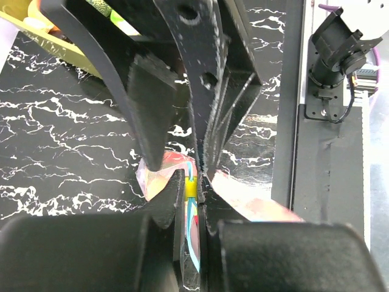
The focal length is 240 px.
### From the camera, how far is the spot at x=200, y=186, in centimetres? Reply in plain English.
Relative to the camera, the spot at x=200, y=186 sits at a depth of 12.8 centimetres.

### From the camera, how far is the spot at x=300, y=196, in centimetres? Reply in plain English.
Relative to the camera, the spot at x=300, y=196 sits at a depth of 43.5 centimetres.

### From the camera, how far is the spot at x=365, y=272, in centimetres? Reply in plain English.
Relative to the camera, the spot at x=365, y=272 sits at a depth of 3.1 centimetres.

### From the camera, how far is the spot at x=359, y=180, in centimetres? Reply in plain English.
Relative to the camera, the spot at x=359, y=180 sits at a depth of 42.8 centimetres.

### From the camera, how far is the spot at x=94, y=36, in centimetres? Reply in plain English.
Relative to the camera, the spot at x=94, y=36 sits at a depth of 11.5 centimetres.

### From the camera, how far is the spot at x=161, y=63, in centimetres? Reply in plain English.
Relative to the camera, the spot at x=161, y=63 sits at a depth of 16.7 centimetres.

